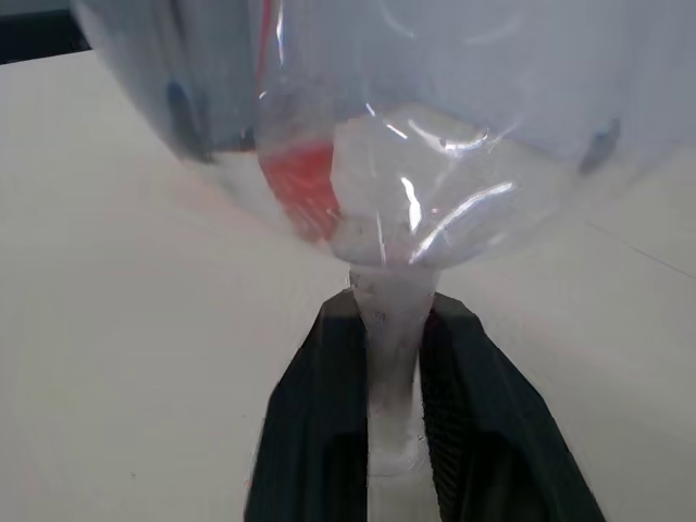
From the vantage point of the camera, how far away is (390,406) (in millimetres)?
87

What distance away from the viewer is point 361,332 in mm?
71

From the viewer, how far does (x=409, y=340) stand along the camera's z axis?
0.263 ft

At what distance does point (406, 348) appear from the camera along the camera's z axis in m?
0.081

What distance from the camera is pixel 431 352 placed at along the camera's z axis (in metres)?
0.075

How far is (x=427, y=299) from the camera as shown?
0.261 feet

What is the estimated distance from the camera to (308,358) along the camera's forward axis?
6.8 centimetres

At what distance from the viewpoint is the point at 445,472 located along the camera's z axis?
0.071 m

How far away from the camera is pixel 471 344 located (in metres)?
0.070
